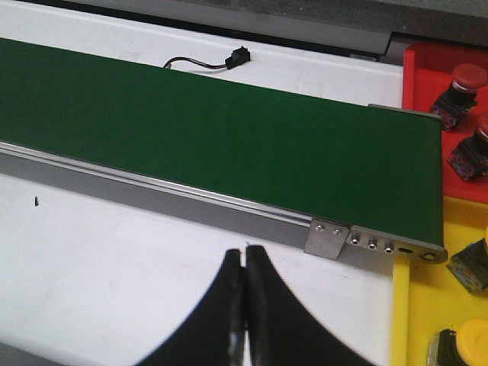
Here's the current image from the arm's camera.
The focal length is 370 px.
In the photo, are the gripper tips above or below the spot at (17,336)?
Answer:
above
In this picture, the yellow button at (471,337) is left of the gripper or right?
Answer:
right
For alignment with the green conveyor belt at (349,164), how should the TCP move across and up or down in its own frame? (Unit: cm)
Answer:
right: 9.9 centimetres, down: 4.8 centimetres
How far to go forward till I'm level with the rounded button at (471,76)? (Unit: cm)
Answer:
33.6 centimetres
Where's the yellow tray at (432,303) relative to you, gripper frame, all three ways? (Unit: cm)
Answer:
right: 17.4 centimetres, down: 16.6 centimetres, forward: 19.3 centimetres
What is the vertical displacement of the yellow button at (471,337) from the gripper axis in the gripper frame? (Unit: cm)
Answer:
down: 13.1 centimetres
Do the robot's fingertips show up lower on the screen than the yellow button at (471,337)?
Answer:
no
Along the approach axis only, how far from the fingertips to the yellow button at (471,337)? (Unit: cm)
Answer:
11.3 centimetres
